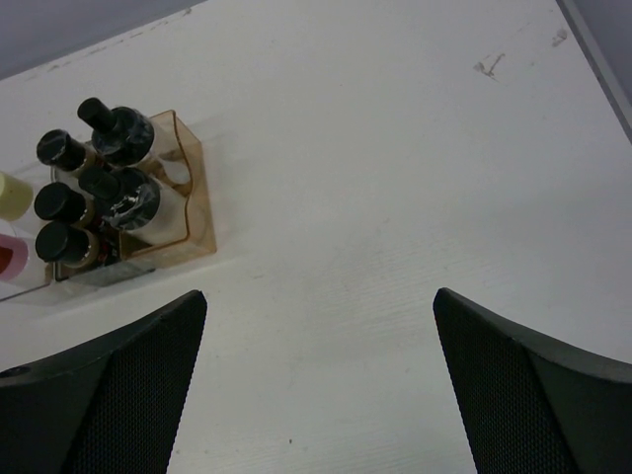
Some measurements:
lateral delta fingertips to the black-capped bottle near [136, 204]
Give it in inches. Left by 6.6 in
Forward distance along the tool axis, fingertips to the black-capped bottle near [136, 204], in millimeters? Approximately 167 mm
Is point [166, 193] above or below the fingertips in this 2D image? Above
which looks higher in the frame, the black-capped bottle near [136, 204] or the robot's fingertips The black-capped bottle near [136, 204]
